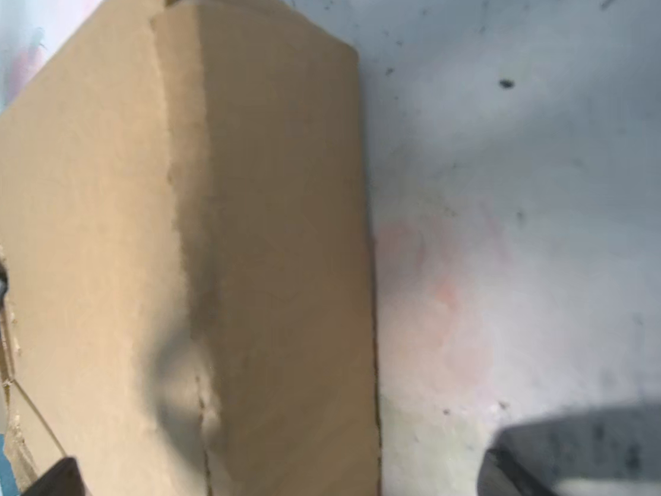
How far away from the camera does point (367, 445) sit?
11.6 cm

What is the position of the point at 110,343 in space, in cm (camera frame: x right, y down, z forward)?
(-6.6, 2.7, 11.1)

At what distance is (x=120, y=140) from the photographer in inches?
3.44

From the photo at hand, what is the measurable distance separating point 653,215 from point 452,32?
0.165 feet

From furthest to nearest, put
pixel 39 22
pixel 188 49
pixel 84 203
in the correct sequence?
pixel 39 22
pixel 84 203
pixel 188 49

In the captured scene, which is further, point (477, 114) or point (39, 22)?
point (39, 22)

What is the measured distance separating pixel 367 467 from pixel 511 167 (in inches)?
3.27

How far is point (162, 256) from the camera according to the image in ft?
0.263

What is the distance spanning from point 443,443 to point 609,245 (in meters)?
0.060

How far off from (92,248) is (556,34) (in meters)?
0.122

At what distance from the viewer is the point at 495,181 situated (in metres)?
0.092

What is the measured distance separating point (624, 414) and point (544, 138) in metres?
0.051

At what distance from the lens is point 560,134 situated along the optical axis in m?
0.084

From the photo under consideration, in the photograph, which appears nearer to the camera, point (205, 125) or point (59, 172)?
point (205, 125)

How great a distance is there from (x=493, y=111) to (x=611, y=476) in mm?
71

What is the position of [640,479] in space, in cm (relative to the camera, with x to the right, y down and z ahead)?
(5.7, 4.1, 8.4)

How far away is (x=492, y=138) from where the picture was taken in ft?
0.299

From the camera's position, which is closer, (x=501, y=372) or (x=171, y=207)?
(x=171, y=207)

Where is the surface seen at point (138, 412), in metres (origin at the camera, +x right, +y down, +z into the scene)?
(-0.052, 0.042, 0.103)

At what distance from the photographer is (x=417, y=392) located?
112mm

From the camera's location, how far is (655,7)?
0.073 m

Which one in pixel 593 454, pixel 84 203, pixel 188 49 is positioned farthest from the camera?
pixel 84 203

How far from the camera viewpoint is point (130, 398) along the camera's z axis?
0.106 meters
